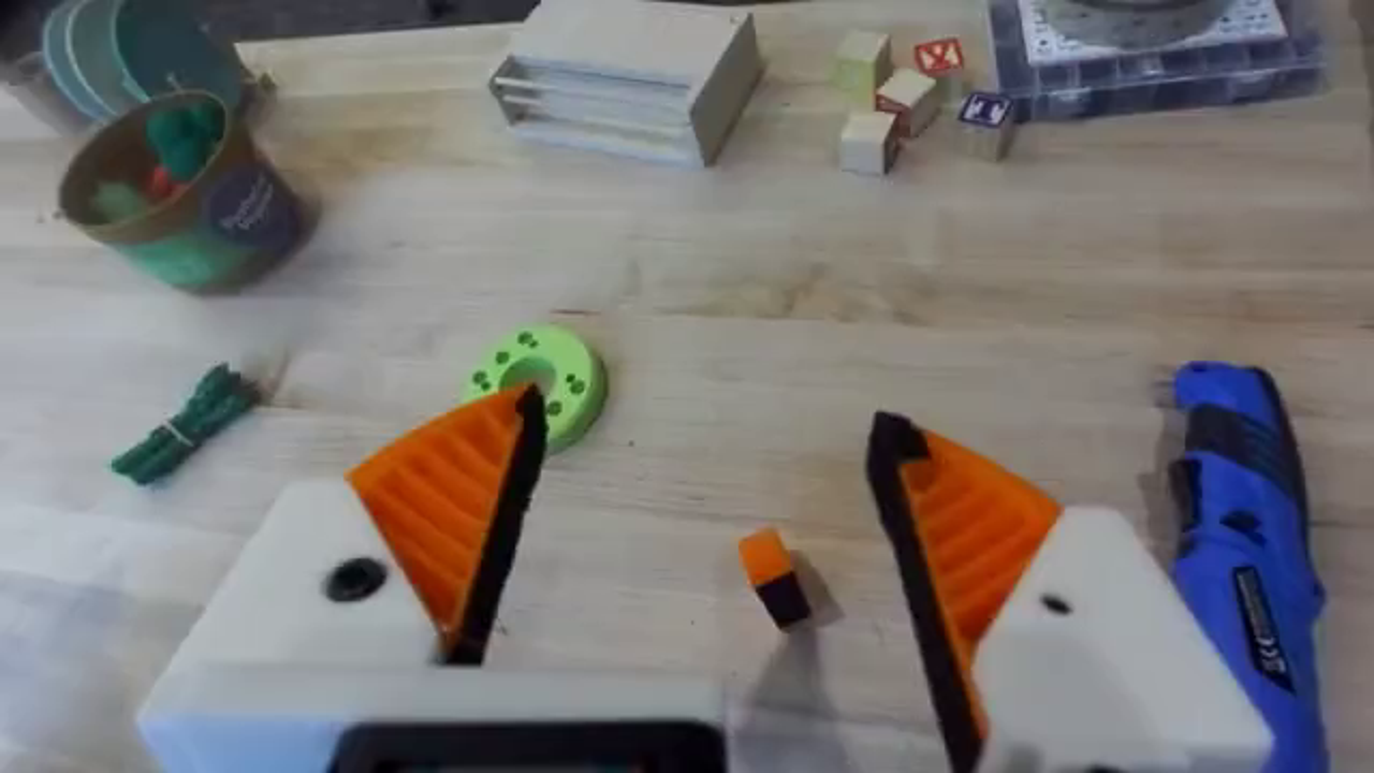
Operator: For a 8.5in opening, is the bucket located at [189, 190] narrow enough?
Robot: Yep.
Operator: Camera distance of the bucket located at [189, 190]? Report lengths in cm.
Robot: The depth is 53.9cm.
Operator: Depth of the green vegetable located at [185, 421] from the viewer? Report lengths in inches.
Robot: Its depth is about 21.1in.
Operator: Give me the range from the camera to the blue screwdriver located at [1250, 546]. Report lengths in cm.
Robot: I'd say 33.4cm.
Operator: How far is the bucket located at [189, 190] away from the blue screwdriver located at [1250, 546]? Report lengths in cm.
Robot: ~65.1cm
